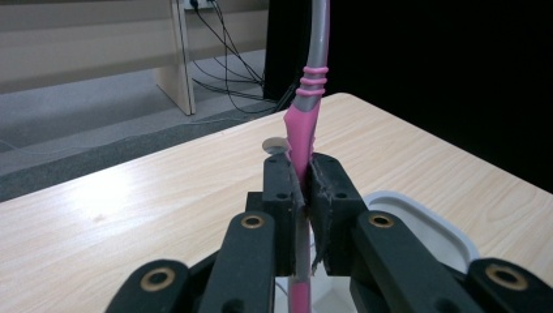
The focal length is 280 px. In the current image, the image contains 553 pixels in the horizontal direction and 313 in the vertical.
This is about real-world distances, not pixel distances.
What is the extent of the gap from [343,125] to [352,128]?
0.66 inches

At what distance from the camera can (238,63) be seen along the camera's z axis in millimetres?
2096

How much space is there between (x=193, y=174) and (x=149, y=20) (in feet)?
4.164

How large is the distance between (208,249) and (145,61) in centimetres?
140.3

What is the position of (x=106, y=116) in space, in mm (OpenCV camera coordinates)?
(-1003, -235, 1655)

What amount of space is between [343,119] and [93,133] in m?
1.498

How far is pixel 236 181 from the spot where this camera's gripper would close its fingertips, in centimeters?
26.6

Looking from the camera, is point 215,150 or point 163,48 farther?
point 163,48

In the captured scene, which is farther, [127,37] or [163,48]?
[163,48]

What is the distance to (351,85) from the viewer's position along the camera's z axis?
3.912ft

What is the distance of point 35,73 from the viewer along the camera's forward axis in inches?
46.46

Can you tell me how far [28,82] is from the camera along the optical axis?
1179 millimetres

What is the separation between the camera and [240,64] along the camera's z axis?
2.103m

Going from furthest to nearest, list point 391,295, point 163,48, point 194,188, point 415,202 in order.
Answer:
point 163,48, point 194,188, point 415,202, point 391,295

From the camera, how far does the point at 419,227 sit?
196 mm

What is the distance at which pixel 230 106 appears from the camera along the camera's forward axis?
1831mm

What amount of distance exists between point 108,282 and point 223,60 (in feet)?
6.556

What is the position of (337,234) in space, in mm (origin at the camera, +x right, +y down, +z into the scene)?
(17, 21, 78)

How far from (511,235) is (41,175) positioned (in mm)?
1611

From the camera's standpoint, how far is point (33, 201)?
319 millimetres

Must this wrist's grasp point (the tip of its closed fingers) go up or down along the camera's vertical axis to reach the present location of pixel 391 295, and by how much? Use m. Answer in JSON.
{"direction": "down", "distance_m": 0.019}

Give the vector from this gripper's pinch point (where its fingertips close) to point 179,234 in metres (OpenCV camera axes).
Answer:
(-0.113, 0.075, 0.187)

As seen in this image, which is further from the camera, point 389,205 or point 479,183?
point 479,183

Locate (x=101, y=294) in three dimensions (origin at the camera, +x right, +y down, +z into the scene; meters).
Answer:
(-0.154, 0.120, 0.246)

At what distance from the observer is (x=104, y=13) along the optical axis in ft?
3.990

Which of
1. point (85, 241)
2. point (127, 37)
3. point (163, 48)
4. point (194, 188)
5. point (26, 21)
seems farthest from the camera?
point (163, 48)

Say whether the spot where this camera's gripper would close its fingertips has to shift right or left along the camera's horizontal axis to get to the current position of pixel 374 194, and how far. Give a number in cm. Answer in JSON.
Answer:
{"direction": "right", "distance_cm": 6.1}
